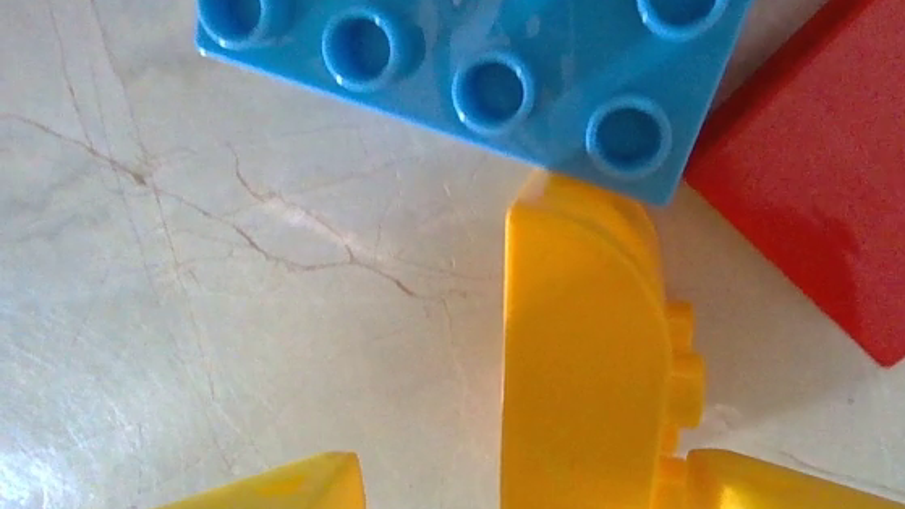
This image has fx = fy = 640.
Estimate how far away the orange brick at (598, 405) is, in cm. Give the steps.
Actual size ≈ 2.6 cm
Opposite edges: (504, 403), (703, 408)
Size in the image = sqrt((703 - 504)^2 + (408 - 403)^2) = 199 px
Distance = focal length * actual size / size in the image = 640 * 2.6 / 199 = 8.4 cm
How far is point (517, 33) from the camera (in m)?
0.071
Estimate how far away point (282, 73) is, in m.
0.077
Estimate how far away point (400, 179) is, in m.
0.102
